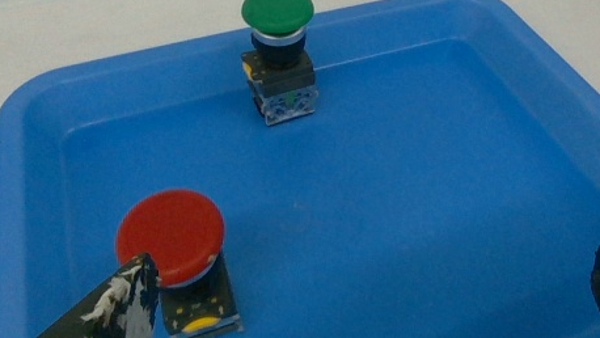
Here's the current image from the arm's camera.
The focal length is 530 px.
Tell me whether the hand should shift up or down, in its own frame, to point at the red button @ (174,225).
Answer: down
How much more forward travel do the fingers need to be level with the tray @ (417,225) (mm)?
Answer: about 144mm
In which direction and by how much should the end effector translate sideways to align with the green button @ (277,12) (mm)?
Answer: 35mm left
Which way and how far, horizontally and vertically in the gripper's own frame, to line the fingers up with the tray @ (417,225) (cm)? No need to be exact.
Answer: 4cm right; 11cm down
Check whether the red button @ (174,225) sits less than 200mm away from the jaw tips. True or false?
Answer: true
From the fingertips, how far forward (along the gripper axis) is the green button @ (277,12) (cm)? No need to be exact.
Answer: about 20cm
